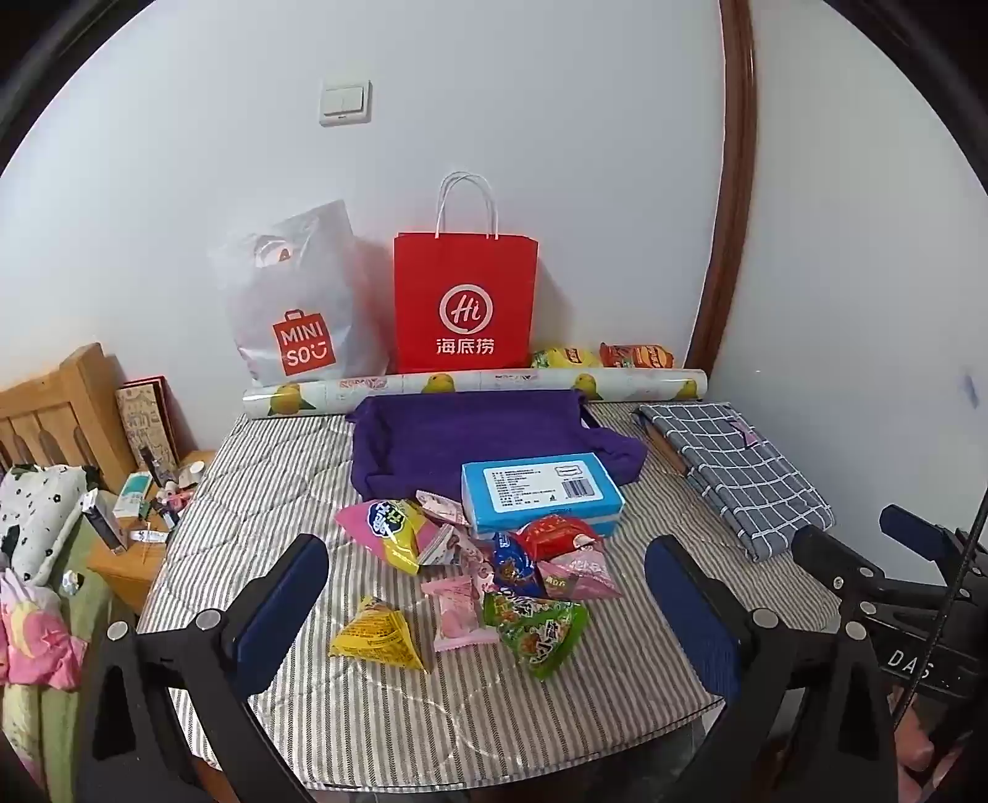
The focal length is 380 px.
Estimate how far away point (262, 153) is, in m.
0.44
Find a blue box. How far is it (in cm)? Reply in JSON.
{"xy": [506, 495], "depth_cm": 36.9}
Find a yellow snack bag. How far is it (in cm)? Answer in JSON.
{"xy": [378, 634], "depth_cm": 24.2}
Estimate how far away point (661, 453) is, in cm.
55.0
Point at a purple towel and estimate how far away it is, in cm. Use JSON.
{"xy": [413, 444], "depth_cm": 52.6}
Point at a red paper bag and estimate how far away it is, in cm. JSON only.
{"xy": [464, 291], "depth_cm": 57.1}
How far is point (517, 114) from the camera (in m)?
0.50
